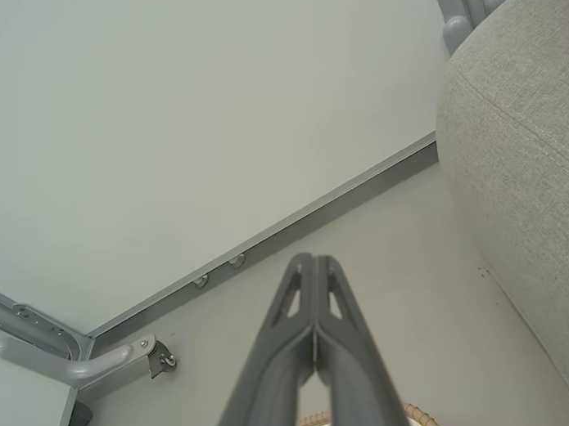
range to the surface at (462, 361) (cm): 47
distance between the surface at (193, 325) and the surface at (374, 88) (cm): 58
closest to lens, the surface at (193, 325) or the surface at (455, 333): surface at (455, 333)
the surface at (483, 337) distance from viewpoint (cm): 47
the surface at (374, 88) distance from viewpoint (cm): 63
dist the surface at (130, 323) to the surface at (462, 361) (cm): 71
